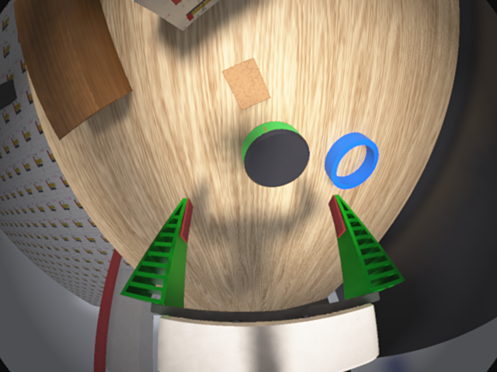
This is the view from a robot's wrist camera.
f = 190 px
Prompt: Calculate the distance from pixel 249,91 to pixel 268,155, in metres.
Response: 0.077

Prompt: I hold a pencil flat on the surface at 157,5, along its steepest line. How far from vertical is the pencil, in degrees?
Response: 0

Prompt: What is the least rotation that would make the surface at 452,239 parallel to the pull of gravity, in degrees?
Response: 0

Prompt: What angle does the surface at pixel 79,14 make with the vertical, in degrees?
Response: 0

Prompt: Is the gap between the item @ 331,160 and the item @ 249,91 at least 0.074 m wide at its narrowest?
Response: yep

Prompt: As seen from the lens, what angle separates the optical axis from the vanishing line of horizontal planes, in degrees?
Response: 50

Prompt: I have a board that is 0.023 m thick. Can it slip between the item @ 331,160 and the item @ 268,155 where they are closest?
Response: yep

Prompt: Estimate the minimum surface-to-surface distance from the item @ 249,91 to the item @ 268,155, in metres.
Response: 0.028

